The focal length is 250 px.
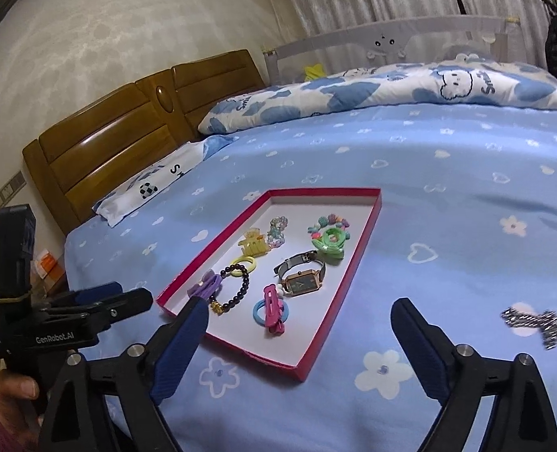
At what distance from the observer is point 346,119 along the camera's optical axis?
827mm

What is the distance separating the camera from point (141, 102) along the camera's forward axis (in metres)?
1.12

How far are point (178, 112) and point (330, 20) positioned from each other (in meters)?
1.71

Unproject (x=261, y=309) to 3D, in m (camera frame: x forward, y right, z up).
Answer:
(0.256, -0.020, -0.090)

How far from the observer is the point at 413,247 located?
0.850 ft

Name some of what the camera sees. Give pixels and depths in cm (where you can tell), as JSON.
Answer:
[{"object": "sheet", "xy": [472, 216], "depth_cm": 25.4}, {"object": "tray", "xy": [328, 312], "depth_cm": 20.2}, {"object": "sparkly clip", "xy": [535, 321]}]

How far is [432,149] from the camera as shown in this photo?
438 mm

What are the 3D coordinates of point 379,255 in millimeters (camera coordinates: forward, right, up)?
(269, 117, -34)

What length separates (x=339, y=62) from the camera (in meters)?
1.41

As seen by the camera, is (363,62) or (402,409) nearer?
(402,409)

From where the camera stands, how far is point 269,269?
1.027 feet

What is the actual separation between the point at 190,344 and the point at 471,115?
2.903 feet

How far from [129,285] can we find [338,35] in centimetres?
177.7

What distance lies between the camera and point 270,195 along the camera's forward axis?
0.46 metres

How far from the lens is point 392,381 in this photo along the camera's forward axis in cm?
14.3

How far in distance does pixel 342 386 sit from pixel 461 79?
1.07 metres

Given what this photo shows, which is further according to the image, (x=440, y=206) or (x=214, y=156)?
(x=214, y=156)

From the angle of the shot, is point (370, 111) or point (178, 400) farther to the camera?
point (370, 111)
